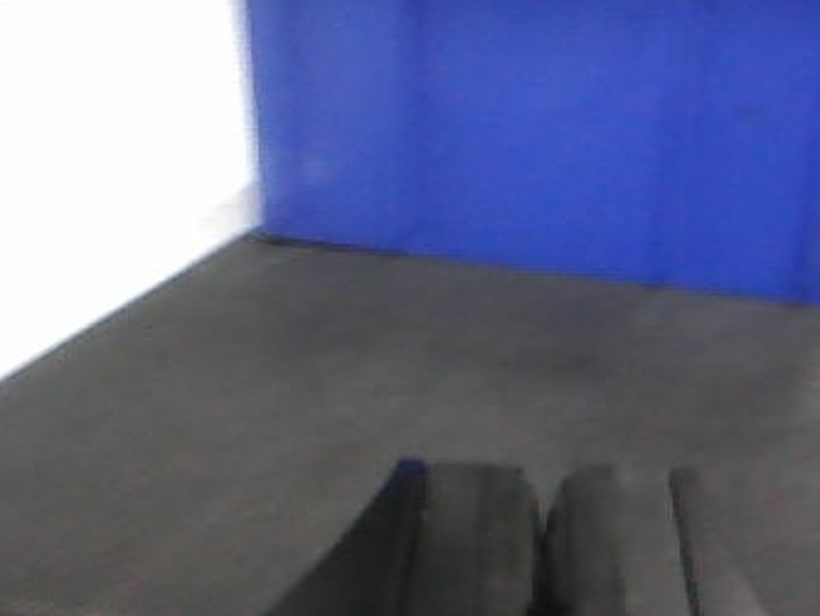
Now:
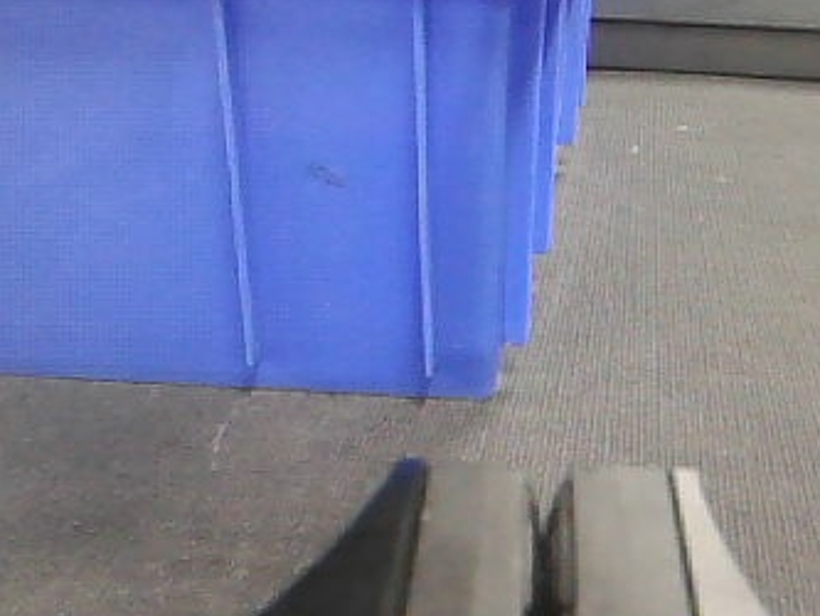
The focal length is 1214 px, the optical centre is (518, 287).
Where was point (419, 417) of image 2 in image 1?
[803, 317]
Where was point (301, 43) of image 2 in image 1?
[750, 10]
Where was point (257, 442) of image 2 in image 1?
[678, 322]
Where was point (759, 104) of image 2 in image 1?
out of view
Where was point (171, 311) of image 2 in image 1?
[611, 219]
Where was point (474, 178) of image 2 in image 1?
out of view
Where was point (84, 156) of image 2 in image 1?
[566, 92]
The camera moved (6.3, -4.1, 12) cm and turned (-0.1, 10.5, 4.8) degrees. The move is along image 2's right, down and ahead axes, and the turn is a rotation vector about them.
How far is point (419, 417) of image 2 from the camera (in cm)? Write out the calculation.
In image 1: (803, 317)
Lens distortion: small
Corrected for the turn = (803, 317) rotated by (0.1, -10.5, -4.8) degrees = (577, 300)
Disparity in x = 577 − 419 = 158 px
Pixels from centre = 577 − 518 = 59 px
Depth = (focal length × move right − pixels from centre × move ahead) ÷ disparity = (1214 × 6.3 − 59 × 12) ÷ 158 = (7648.2 − 708) ÷ 158 = 6940.2 ÷ 158 = 43.9 cm
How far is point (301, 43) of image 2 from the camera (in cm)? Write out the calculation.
In image 1: (750, 10)
Lens distortion: small
Corrected for the turn = (750, 10) rotated by (0.1, -10.5, -4.8) degrees = (502, 3)
Disparity in x = 502 − 301 = 201 px
Pixels from centre = 502 − 518 = -16 px
Depth = (focal length × move right − pixels from centre × move ahead) ÷ disparity = (1214 × 6.3 − (-16) × 12) ÷ 201 = (7648.2 − (-192)) ÷ 201 = 7840.2 ÷ 201 = 39.0 cm
